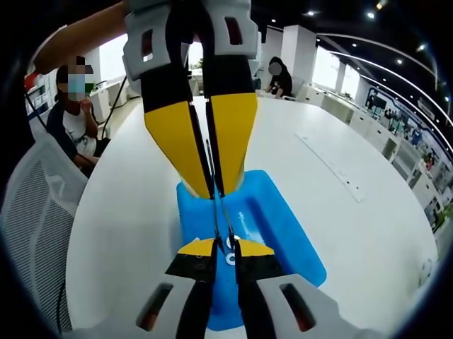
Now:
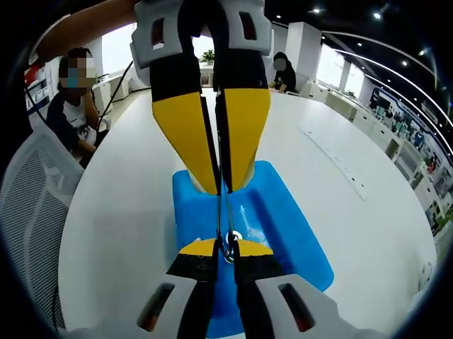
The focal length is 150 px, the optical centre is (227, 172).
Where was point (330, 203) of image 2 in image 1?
[325, 207]
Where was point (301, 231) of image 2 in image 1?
[295, 234]
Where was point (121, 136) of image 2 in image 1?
[123, 145]
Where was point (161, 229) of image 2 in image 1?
[165, 236]
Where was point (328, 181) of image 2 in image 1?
[323, 185]
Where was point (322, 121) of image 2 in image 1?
[318, 126]
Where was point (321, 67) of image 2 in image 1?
[317, 70]
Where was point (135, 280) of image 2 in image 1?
[142, 284]
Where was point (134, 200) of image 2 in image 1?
[138, 209]
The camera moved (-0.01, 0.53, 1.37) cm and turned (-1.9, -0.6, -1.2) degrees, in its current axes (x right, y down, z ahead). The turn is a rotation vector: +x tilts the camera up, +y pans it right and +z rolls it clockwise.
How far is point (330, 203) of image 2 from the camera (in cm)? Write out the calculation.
Match in image 1: (325, 207)
Lens distortion: too large to triangulate
Depth by eye ~ 21.2 cm
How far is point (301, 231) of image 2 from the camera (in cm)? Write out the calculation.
Match in image 1: (295, 234)
Lens distortion: too large to triangulate
Depth by eye ~ 12.9 cm
